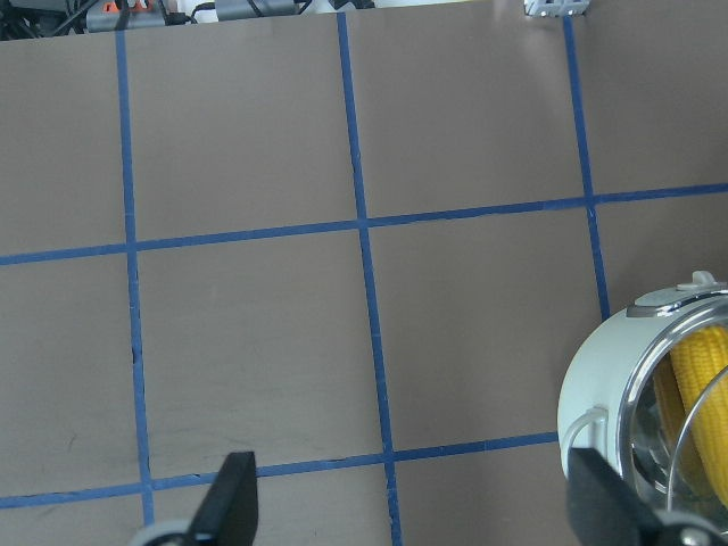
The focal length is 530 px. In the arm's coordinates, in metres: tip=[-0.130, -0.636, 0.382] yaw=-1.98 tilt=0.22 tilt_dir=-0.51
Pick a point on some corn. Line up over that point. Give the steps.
Corn: at (698, 357)
Going straight down, the gripper lands at: (372, 375)
Gap right in the picture ~ 0.284 m
Gap up in the picture ~ 0.017 m
Picture right, in the arm's axes = (cos(yaw), sin(yaw)) = (cos(-1.98), sin(-1.98)) = (-0.398, -0.917)
Picture up, in the arm's axes = (-sin(yaw), cos(yaw)) = (0.917, -0.398)
Move = gap right * picture right + gap up * picture up = 0.284 * (-0.398, -0.917) + 0.017 * (0.917, -0.398) = (-0.097, -0.267) m
Goal = tip + move = (-0.130, -0.636) + (-0.097, -0.267) = (-0.227, -0.903) m
Distance to move = sqrt((-0.097)**2 + (-0.267)**2) = 0.284 m
Lined up already (within 0.02 m)? 0.284 >= 0.02, so no
